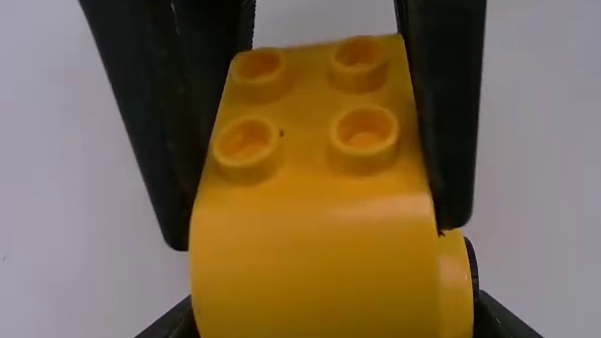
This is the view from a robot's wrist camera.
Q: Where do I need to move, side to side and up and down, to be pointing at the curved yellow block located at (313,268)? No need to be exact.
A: left: 0 cm, up: 4 cm
